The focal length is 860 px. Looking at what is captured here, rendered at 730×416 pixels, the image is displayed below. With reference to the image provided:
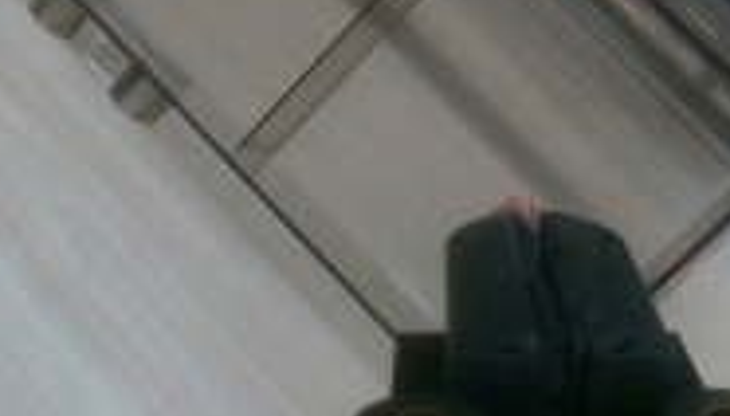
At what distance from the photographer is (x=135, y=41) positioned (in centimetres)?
26.0

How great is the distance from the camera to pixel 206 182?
0.254 metres

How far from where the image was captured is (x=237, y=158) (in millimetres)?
252

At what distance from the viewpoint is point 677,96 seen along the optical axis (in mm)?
228

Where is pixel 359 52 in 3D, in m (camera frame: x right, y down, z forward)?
(-0.001, -0.044, 0.246)

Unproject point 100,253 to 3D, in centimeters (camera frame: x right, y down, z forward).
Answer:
(-7.7, 1.3, 25.9)

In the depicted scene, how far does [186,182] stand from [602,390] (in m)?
0.194

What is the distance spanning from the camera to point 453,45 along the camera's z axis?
240 millimetres

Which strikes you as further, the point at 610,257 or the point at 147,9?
the point at 147,9

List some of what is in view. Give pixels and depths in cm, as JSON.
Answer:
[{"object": "flat lid", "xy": [209, 9], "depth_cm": 25.5}]

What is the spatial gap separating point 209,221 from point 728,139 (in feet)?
0.486

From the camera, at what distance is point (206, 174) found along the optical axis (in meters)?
0.254

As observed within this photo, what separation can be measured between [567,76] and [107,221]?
5.50 inches

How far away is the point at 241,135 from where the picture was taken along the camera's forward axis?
9.93 inches

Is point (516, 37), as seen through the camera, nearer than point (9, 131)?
Yes

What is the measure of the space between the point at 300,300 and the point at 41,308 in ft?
0.258

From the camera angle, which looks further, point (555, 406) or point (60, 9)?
point (60, 9)

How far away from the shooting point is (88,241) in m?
0.260
